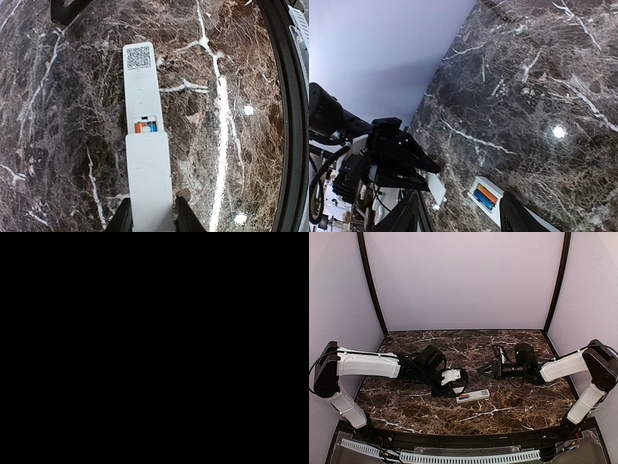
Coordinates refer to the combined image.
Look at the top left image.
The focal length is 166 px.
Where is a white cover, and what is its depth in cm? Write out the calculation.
Pixel: (147, 176)
Edge pixels: (125, 139), (167, 136)
Size in the image = √((167 - 125)² + (139 - 136)²) = 42 px
Physical size ≈ 2.4 cm
Depth = focal length × physical size / size in the image = 166 × 2.4 / 42 = 9.5 cm
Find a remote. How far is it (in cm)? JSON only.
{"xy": [140, 92], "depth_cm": 16.6}
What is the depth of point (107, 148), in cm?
17.8
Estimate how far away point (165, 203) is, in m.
0.084
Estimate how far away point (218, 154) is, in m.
0.168
